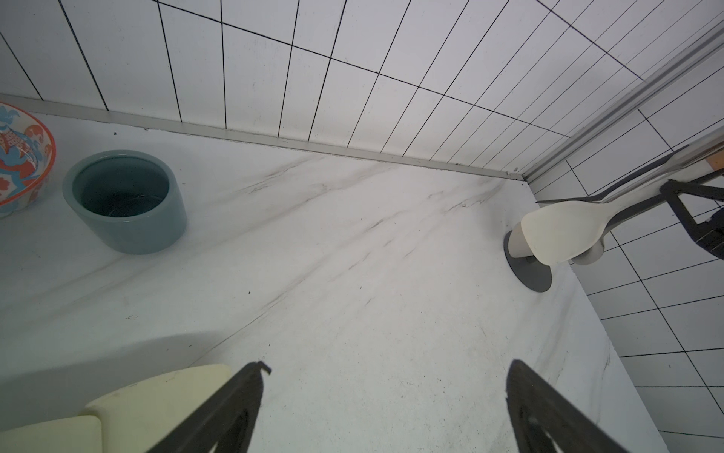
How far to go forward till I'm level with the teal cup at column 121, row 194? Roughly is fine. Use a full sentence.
The forward distance from the fingertips along the gripper's pointing direction to the teal cup at column 121, row 194 is 19 centimeters.
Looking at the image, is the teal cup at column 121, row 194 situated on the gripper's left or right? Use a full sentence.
The lateral correction needed for the teal cup at column 121, row 194 is to the left.
